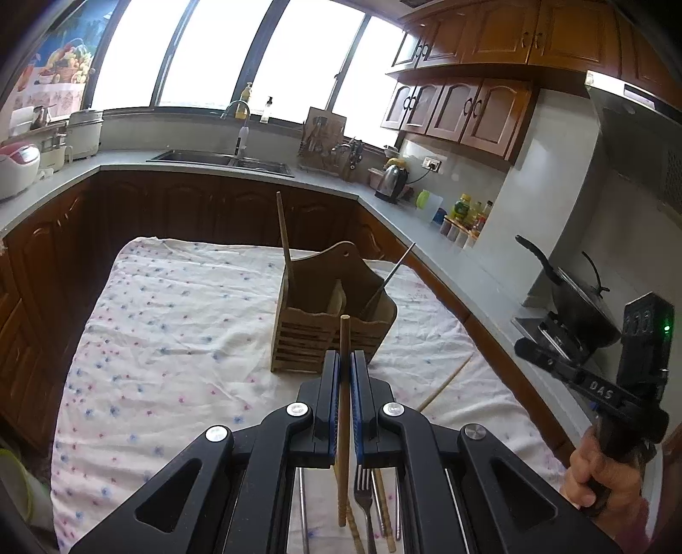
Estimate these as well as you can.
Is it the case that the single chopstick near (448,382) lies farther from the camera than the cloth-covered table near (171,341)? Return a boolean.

true

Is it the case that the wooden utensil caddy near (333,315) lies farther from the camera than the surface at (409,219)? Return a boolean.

false

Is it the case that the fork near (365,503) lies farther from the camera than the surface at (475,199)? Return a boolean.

false

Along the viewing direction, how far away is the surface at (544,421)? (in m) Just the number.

0.412

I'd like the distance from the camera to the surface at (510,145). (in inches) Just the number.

30.6

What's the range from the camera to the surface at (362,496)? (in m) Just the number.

0.237

